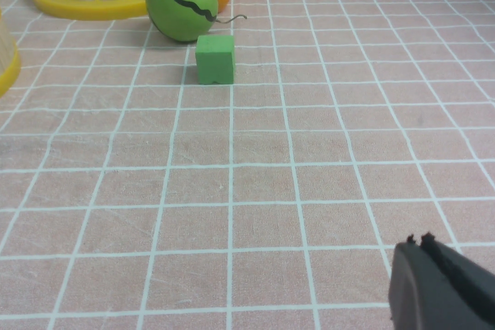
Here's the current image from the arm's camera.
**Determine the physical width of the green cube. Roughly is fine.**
I'd put it at 0.04 m.

